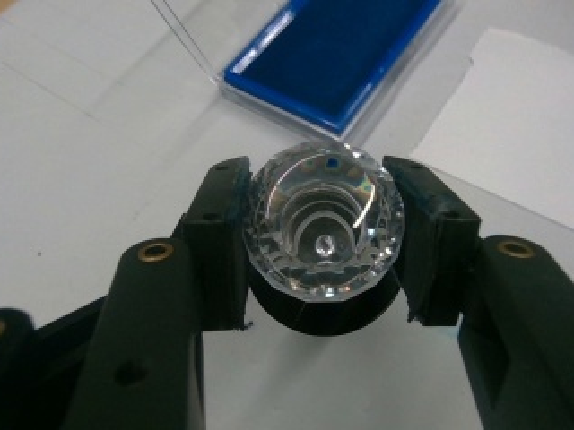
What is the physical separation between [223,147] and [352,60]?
8.9cm

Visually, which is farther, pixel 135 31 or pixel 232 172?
pixel 135 31

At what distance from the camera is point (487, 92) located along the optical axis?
0.705 feet

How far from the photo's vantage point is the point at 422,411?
155 mm

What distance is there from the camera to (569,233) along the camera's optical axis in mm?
176

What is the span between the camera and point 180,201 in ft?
0.70

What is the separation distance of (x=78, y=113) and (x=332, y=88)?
16.7 cm

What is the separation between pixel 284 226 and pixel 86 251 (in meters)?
0.16

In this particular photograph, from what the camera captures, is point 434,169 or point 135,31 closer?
point 434,169

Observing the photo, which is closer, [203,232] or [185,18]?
[203,232]

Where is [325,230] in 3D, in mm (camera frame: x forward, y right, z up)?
(95, 9, -4)

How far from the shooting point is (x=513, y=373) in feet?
0.20

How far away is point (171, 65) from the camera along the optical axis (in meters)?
0.26

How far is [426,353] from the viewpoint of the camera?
16.4 centimetres

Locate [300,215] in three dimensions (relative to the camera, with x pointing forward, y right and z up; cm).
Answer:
(9.6, 0.3, 0.0)

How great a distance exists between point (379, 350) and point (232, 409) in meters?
0.07

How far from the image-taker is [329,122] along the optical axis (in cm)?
20.3

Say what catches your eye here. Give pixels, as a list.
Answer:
- faceted glass stamp [323,219]
